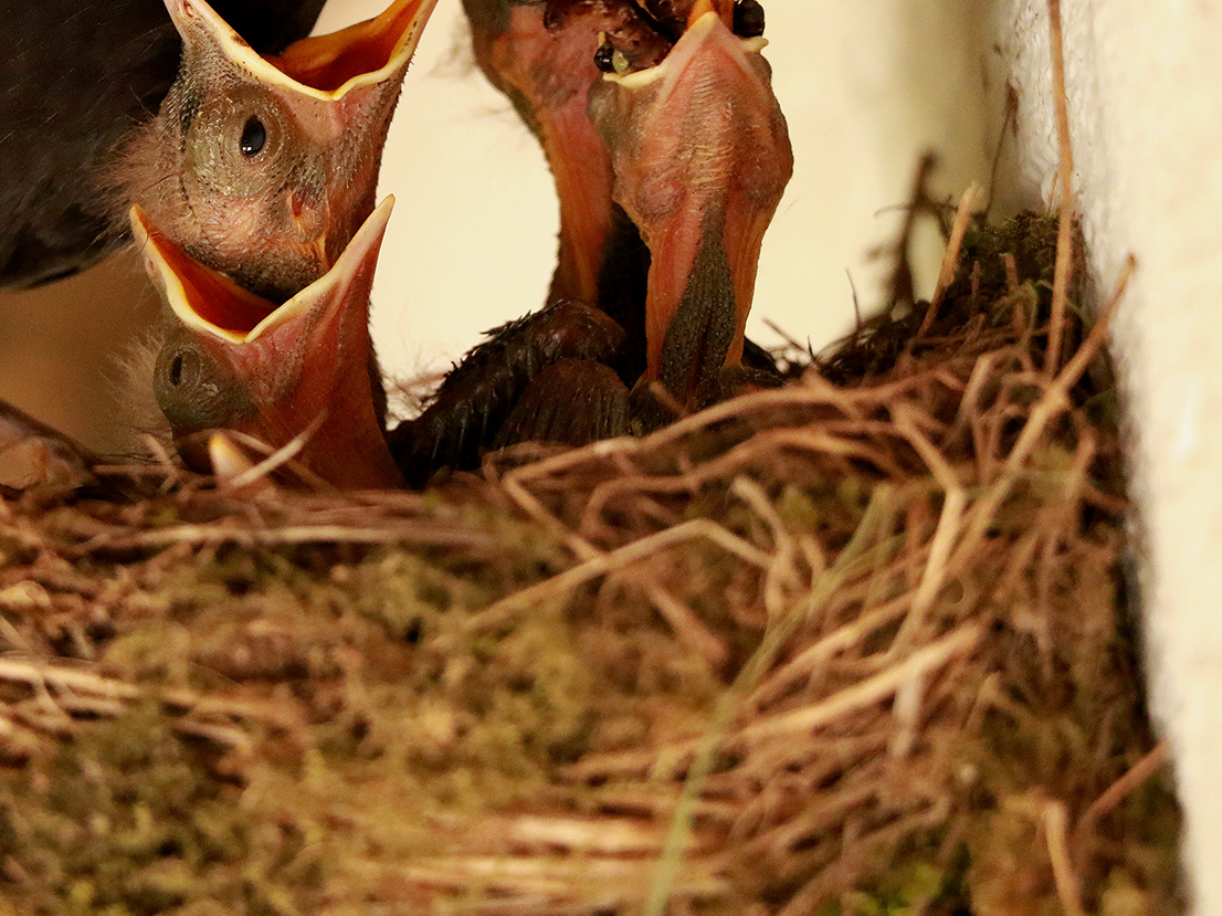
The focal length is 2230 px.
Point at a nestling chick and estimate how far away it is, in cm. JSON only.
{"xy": [696, 192], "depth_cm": 29.4}
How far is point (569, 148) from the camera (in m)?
0.333
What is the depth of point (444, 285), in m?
0.399
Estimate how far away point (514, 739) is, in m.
0.227
